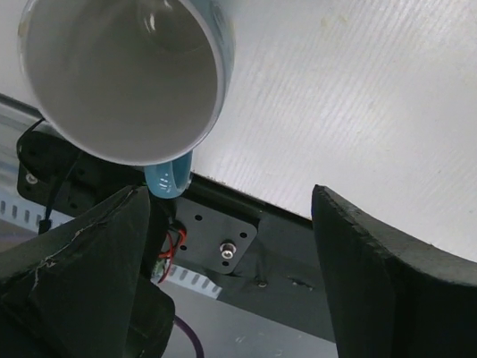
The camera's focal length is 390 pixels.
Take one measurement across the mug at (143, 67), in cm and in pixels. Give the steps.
True size ≈ 7.9 cm
Opposite edges: (23, 13), (222, 103)
Size in pixels = √((222 - 23)² + (103 - 13)²) = 218 px
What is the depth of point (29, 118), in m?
0.29
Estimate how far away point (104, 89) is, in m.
0.19
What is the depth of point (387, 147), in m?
0.27
